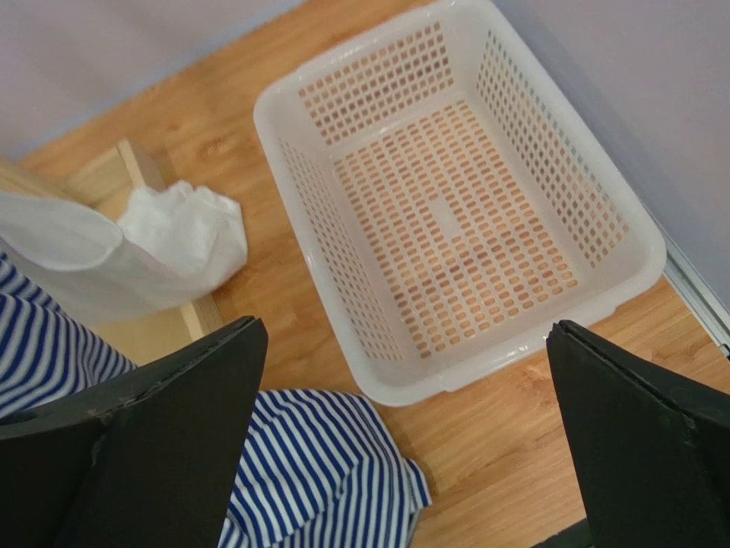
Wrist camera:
Query: which one closer to camera, the spot at (173, 300) or the spot at (399, 398)?
Result: The spot at (399, 398).
Query: Estimate depth: the spot at (117, 246). Use millimetres.
Result: 402 mm.
Query: 270 mm — is the spot at (632, 99) closer than that to the camera? Write 1 for yes and 0 for no.
Result: 0
Query: What's the length of the vector from the spot at (25, 508) to the spot at (173, 300) in millimetres?
Result: 454 mm.
Query: Give me the range from the camera to the spot at (49, 479). Use millimetres.
Result: 66 mm.
